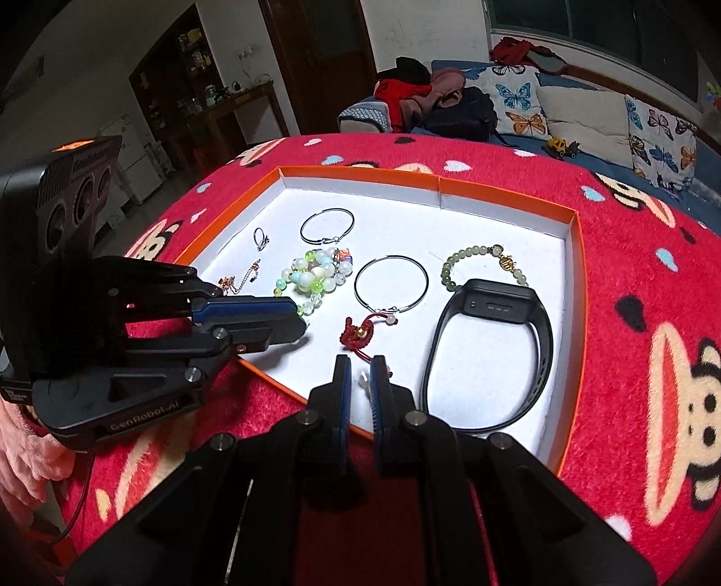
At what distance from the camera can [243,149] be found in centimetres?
259.4

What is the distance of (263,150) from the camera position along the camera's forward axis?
465 millimetres

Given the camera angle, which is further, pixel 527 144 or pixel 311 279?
pixel 527 144

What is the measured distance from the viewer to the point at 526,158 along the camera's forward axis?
269mm

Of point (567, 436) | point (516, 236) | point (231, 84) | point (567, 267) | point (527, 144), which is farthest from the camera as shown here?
point (231, 84)

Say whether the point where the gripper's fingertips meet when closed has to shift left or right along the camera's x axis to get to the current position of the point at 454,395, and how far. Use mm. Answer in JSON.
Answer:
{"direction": "right", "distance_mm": 46}

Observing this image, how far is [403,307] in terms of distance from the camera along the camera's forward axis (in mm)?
167

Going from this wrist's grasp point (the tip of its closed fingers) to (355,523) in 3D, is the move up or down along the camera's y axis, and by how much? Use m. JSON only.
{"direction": "down", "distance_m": 0.073}

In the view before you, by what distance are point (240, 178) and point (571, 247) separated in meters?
0.44

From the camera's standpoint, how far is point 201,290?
0.448 ft

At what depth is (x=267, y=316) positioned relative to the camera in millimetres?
137

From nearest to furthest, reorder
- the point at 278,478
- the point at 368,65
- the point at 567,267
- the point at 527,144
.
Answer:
the point at 278,478, the point at 567,267, the point at 527,144, the point at 368,65

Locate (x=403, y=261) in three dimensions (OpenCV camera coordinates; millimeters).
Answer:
(30, -23, 192)

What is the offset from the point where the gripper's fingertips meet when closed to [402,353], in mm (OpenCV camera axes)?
(21, -4, 20)

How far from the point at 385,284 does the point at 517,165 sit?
0.765 ft

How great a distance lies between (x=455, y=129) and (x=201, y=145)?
2335 millimetres

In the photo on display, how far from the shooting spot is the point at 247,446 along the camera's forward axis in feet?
0.22

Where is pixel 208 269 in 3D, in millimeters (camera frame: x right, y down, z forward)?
(-148, -24, 237)

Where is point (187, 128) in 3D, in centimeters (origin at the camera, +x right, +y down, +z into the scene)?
(-144.6, -137.6, 164.9)

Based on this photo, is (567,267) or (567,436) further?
(567,267)

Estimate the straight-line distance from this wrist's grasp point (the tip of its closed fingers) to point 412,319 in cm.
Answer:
4.8

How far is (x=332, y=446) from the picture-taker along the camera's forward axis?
0.07m

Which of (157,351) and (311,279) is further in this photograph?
(311,279)

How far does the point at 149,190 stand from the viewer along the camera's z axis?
3120mm

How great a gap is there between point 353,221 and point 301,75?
97.28 inches

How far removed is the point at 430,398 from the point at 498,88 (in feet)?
5.33

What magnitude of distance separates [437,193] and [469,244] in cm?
5.7
